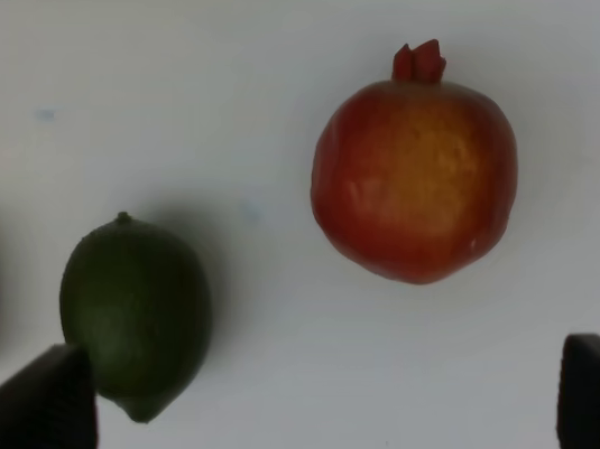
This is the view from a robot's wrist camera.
Along the line the hand is pointing, how far ahead of the fingertips does the lime lie (cm)? Roughly is fine. Tell me briefly.
Still 12 cm.
Relative to the TCP, is the lime off to the right? Yes or no?
No.
Please report the distance between the fingertips and the red fruit. Report lengths in cm. Roughly is fine. Tell me briefly.
Roughly 12 cm.
